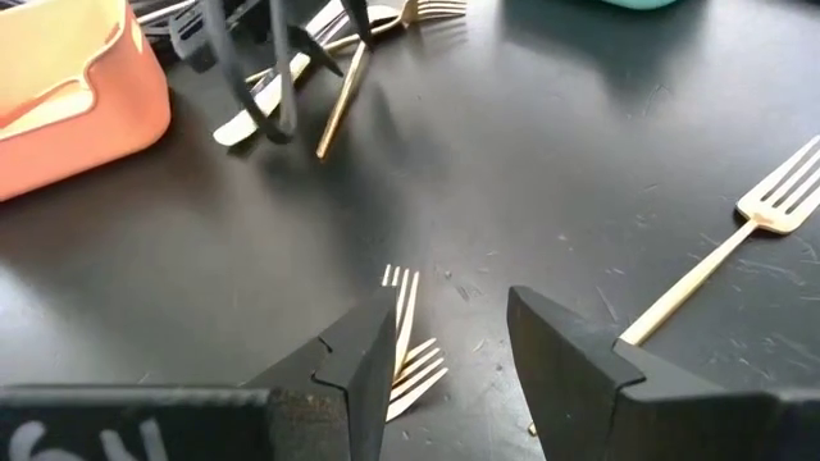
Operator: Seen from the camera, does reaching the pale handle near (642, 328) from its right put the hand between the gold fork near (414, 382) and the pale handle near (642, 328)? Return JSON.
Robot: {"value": "no"}
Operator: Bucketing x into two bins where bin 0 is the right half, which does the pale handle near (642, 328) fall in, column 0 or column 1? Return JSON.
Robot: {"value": "column 0"}
